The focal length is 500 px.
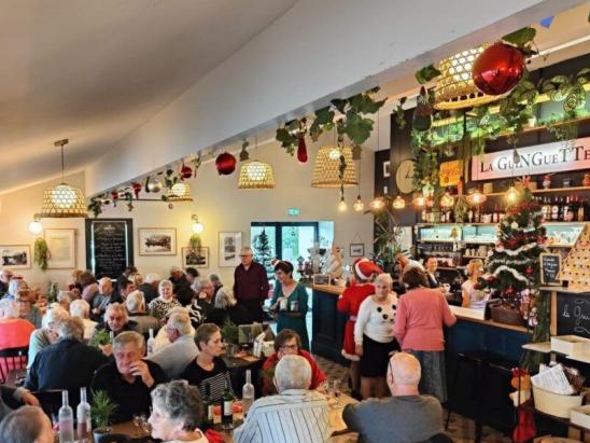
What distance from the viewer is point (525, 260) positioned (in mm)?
4784

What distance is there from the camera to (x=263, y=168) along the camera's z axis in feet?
17.9

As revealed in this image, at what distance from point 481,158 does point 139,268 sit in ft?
24.6

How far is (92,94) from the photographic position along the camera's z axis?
3.29 meters

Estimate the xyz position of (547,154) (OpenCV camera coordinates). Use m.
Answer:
(3.85, -1.02, 7.95)

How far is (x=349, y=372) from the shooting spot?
21.9 feet

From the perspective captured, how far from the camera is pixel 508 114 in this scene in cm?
282

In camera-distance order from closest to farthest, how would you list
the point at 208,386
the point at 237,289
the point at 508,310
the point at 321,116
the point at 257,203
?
1. the point at 321,116
2. the point at 208,386
3. the point at 508,310
4. the point at 237,289
5. the point at 257,203

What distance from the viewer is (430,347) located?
487 cm

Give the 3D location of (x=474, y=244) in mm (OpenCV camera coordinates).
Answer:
(3343, 425, 9624)

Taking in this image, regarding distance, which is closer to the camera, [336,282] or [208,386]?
[208,386]

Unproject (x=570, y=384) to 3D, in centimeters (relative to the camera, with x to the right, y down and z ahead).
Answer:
(206, 122, 390)

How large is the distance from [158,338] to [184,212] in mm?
7097

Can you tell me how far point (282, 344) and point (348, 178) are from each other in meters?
2.92

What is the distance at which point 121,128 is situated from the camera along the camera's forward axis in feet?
19.0

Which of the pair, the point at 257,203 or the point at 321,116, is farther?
the point at 257,203

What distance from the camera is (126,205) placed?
437 inches

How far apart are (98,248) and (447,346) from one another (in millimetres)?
8017

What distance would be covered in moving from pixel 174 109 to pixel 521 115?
3.11 m

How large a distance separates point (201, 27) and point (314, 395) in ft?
6.80

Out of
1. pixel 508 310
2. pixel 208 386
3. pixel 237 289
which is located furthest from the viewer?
pixel 237 289

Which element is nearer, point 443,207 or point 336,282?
point 336,282

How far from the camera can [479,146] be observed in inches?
154
